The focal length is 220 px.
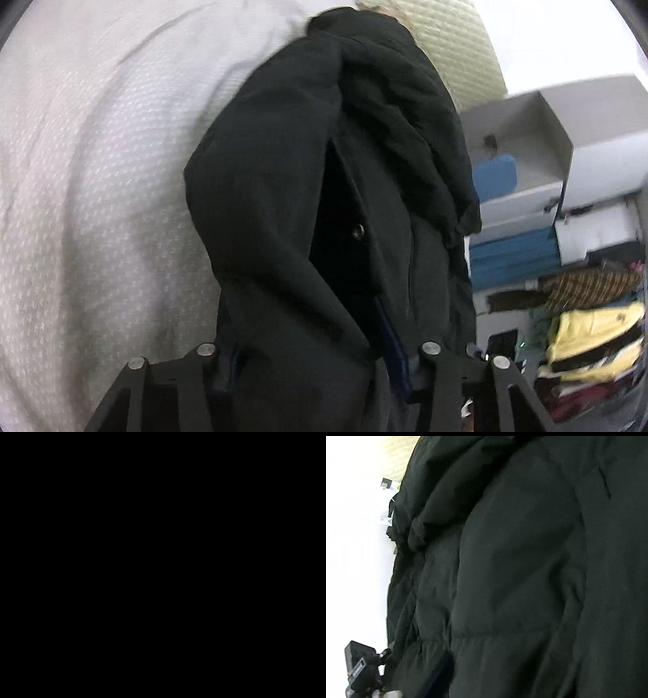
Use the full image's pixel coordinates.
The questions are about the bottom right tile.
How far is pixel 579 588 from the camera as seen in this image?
0.13 metres

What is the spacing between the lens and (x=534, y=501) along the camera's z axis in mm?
178

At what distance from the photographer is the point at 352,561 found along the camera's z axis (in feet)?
5.00

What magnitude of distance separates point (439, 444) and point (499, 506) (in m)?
0.11

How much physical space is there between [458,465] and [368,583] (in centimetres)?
162.6

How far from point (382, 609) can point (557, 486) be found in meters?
1.67

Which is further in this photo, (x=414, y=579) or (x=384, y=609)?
(x=384, y=609)

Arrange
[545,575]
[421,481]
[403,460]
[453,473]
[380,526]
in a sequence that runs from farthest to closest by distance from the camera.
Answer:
1. [380,526]
2. [403,460]
3. [421,481]
4. [453,473]
5. [545,575]

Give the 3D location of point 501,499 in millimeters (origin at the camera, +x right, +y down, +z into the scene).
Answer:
(12, -68, 210)

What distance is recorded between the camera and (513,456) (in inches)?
7.95

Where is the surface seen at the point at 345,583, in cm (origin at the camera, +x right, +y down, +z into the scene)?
(-113.0, 8.3, 143.3)

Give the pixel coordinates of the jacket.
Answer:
[566, 556]

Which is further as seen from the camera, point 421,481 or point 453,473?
point 421,481

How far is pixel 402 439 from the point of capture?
43.43 inches

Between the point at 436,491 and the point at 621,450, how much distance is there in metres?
0.21

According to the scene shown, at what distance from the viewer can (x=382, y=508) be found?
1831mm

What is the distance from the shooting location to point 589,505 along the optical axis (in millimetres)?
133

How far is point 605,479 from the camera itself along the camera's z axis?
0.12 m
